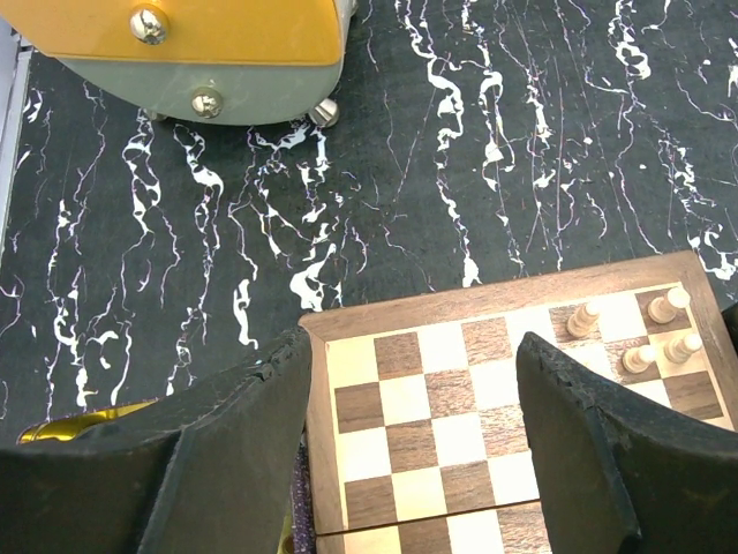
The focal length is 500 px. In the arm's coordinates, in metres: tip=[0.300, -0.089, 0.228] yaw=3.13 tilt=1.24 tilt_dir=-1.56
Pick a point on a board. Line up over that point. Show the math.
Board: at (416, 441)
Going straight down, the gripper lands at: (430, 410)
Offset right in the picture ≈ -0.009 m
Offset up in the picture ≈ -0.019 m
Picture right, in the arm's axes = (cos(yaw), sin(yaw)) = (cos(3.13), sin(3.13)) = (-1.000, 0.012)
Picture up, in the arm's axes = (-sin(yaw), cos(yaw)) = (-0.012, -1.000)
Move = offset right · picture right + offset up · picture up = -0.009 · (-1.000, 0.012) + (-0.019) · (-0.012, -1.000) = (0.009, 0.019) m
Target = tip + move = (0.300, -0.089) + (0.009, 0.019) = (0.309, -0.070) m
Distance to move = √(0.009² + 0.019²) = 0.021 m
Lined up before the move (within 0.02 m)? 0.021 ≥ 0.02, so no
